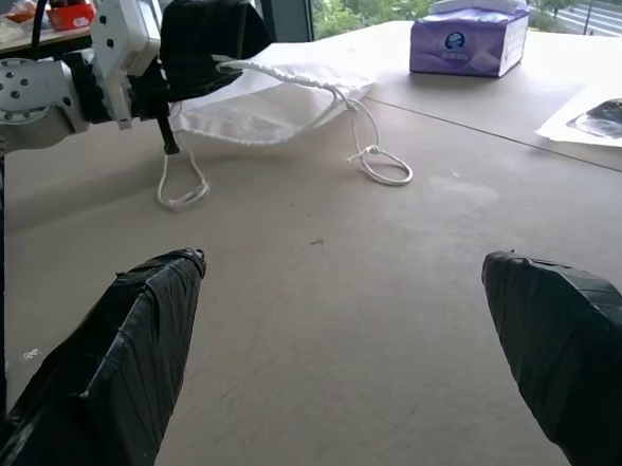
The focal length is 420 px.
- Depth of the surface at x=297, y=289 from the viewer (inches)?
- 9.5in.
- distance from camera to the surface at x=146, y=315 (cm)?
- 6.9cm.
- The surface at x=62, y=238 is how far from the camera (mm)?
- 311mm.
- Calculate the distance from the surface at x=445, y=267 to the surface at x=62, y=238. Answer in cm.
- 27.7cm.
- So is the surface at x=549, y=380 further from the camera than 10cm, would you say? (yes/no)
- No.
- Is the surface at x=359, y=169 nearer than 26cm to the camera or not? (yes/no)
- No.
